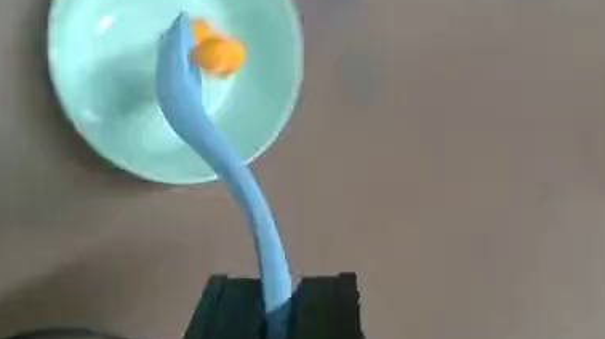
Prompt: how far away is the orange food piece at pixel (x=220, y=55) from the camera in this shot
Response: Maybe 0.30 metres.

